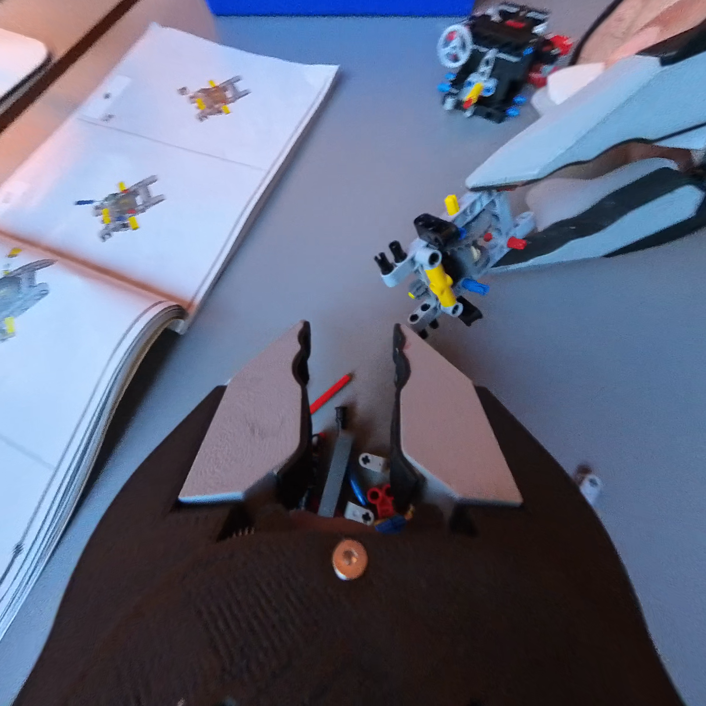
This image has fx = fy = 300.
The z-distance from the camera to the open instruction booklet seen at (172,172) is 23.1 cm.
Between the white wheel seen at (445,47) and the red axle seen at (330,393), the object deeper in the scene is the white wheel.
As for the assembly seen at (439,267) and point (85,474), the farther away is point (85,474).
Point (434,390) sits 9.1 cm from the camera.
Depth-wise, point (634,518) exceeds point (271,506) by 9.5 cm.
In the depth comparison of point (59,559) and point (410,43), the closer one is point (59,559).
